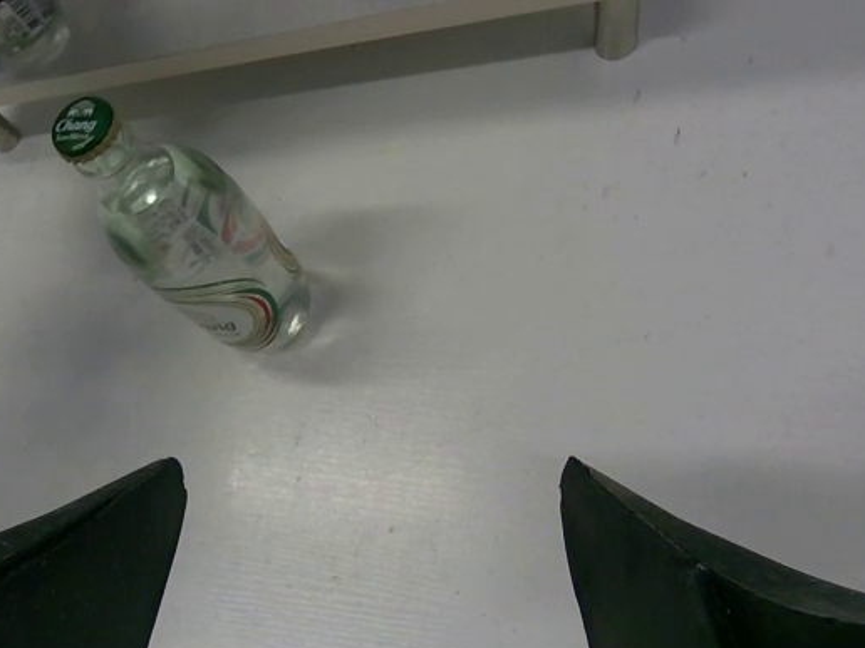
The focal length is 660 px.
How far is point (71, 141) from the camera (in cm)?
24.6
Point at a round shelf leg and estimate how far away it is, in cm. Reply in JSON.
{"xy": [626, 37], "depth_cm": 37.8}
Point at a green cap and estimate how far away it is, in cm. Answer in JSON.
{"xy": [86, 126], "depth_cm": 24.5}
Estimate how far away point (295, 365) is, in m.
0.383
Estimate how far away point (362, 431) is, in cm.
35.8
